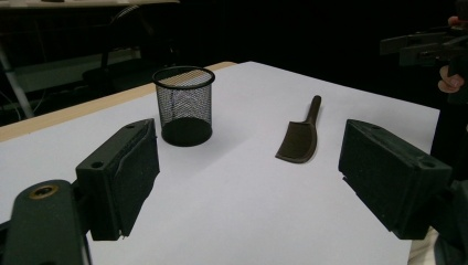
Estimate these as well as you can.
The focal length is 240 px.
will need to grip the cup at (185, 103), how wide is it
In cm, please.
Maybe 7.6 centimetres.
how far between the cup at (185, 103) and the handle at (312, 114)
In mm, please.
Just about 240 millimetres.
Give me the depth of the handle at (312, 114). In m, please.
The depth is 0.443 metres.
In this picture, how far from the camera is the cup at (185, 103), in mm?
331 millimetres, roughly.
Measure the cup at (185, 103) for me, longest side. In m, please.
Around 0.127 metres long.
